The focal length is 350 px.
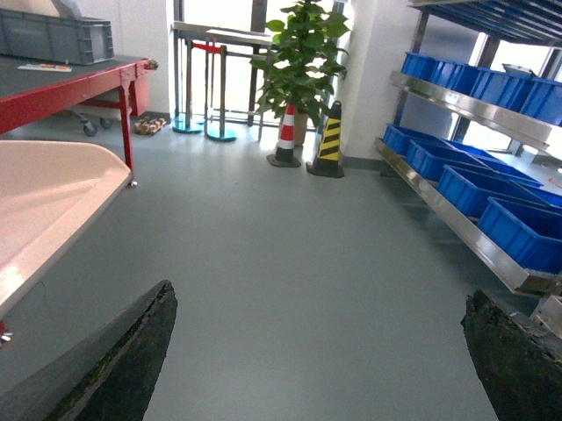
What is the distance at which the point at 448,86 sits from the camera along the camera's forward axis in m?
2.207

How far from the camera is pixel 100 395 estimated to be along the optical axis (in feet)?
0.215

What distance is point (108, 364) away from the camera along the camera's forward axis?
0.068m

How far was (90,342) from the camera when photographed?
7.6 cm

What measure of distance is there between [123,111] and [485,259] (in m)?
2.289

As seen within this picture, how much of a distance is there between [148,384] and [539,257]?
186.4cm

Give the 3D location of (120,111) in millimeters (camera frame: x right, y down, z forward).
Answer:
(-1084, -689, 2279)

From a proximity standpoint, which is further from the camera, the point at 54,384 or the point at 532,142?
the point at 532,142

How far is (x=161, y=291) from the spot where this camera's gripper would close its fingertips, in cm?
4.3

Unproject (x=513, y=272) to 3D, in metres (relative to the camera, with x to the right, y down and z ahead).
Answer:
(1.006, 0.246, 1.555)

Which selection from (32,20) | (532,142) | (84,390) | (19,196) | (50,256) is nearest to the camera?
(84,390)

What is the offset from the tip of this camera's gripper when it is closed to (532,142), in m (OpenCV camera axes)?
(1.047, -0.346, 1.401)

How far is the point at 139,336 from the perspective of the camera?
3.02 inches

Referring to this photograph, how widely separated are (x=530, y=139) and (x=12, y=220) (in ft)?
5.941

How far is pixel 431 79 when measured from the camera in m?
2.429

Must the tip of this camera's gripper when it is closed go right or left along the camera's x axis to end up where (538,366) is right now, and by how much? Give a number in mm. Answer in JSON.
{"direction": "right", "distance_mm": 43}

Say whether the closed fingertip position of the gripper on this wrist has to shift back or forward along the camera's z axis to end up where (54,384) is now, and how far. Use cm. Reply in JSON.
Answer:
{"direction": "back", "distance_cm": 3.8}

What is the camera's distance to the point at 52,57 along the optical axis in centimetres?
190.5

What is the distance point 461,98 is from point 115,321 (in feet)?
7.672

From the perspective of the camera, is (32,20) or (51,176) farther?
(32,20)

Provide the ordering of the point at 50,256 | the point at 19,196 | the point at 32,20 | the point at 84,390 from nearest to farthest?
1. the point at 84,390
2. the point at 50,256
3. the point at 19,196
4. the point at 32,20

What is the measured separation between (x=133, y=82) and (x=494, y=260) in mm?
2418

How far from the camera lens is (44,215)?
0.265 meters

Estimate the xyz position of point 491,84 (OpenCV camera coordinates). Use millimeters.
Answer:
(1074, -701, 1838)

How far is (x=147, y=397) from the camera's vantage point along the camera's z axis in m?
0.085

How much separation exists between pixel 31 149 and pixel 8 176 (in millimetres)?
28
